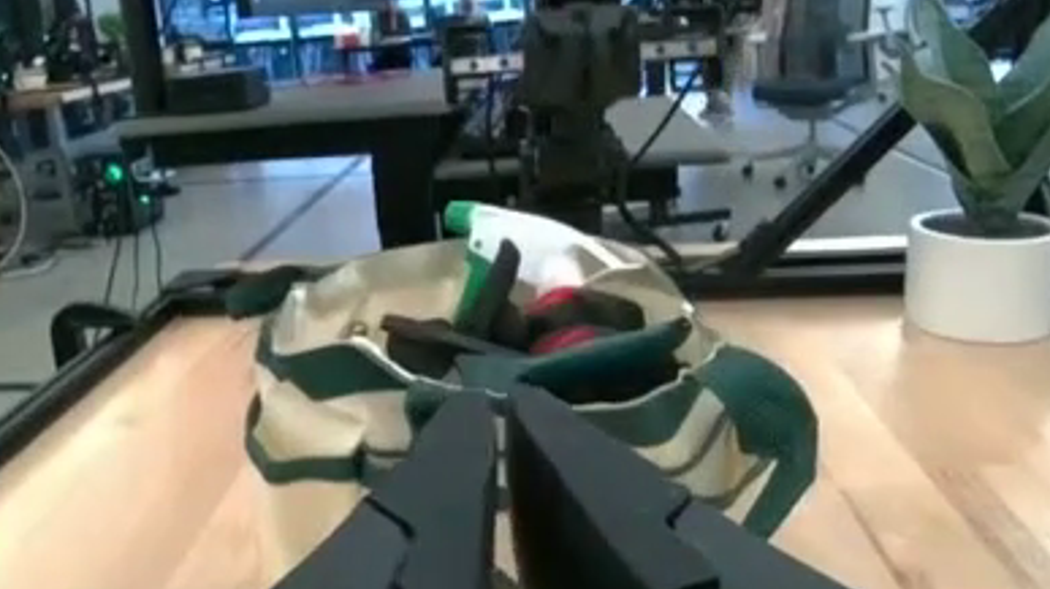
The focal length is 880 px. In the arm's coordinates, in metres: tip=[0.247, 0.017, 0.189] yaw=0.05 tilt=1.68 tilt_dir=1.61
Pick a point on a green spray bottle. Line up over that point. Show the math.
Green spray bottle: at (541, 253)
Spot straight below the gripper: below the picture
Error right in the picture ≈ 0.043 m
Error up in the picture ≈ 0.255 m
Picture right, in the arm's axes = (cos(yaw), sin(yaw)) = (cos(0.05), sin(0.05)) = (0.999, 0.050)
Picture up, in the arm's axes = (-sin(yaw), cos(yaw)) = (-0.050, 0.999)
Move = error right * picture right + error up * picture up = 0.043 * (0.999, 0.050) + 0.255 * (-0.050, 0.999) = (0.030, 0.257) m
Target = tip + move = (0.247, 0.017) + (0.030, 0.257) = (0.277, 0.274) m
Distance to move = sqrt(0.030^2 + 0.257^2) = 0.259 m
Lined up before moving (within 0.02 m)? 0.259 >= 0.02, so no
